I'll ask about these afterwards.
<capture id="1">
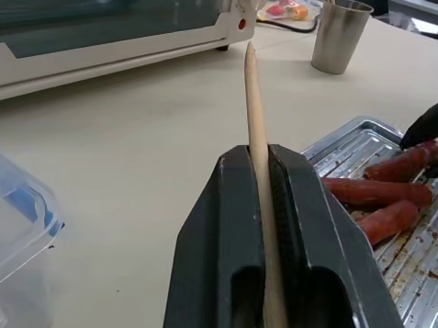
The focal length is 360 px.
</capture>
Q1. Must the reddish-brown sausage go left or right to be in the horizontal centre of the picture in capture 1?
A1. Left

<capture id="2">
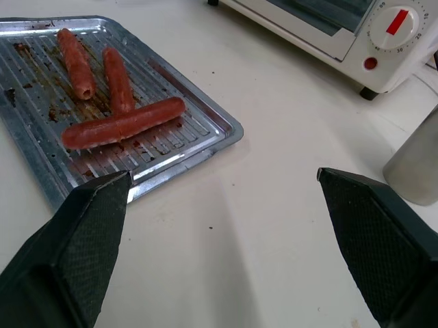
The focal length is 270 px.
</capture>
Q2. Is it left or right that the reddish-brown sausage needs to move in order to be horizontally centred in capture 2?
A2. Right

